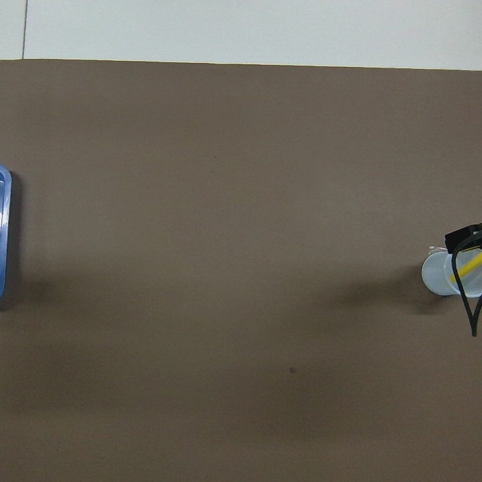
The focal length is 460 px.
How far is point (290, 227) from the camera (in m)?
0.889
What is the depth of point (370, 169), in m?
0.908
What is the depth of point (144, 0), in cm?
95.9
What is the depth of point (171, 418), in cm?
83.0
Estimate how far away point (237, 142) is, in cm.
91.9
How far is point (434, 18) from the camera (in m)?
0.958
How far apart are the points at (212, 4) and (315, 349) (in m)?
0.732
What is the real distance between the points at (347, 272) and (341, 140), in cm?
26.8
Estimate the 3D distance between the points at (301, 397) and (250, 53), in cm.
68.5
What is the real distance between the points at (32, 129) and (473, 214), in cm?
87.9
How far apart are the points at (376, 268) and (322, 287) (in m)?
0.113
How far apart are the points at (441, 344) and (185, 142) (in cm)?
62.4
